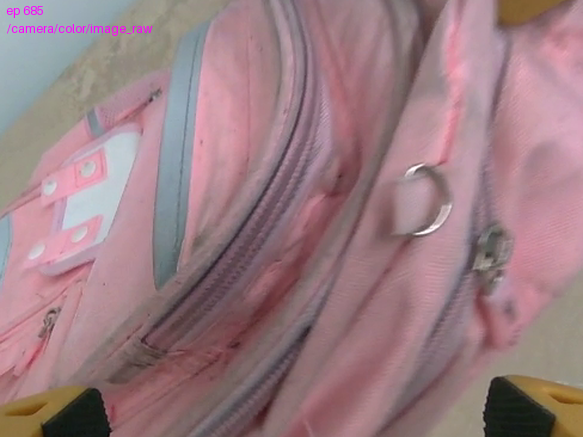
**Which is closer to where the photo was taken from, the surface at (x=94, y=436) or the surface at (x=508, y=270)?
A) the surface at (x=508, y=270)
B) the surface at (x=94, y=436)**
B)

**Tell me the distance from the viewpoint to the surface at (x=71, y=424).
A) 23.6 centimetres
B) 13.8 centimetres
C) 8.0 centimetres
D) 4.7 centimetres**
C)

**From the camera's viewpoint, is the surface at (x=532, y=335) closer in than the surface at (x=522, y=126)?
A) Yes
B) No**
B)

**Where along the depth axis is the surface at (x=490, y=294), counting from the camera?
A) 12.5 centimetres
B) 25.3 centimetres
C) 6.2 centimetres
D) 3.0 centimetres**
A)

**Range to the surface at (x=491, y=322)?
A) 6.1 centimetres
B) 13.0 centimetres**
B)

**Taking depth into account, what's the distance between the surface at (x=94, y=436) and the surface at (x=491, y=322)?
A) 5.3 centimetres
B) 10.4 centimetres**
B)

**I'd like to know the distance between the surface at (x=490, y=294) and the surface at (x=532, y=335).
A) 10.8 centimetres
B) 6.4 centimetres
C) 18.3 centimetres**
C)

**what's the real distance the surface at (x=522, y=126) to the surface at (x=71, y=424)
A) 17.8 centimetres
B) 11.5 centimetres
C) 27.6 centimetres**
B)

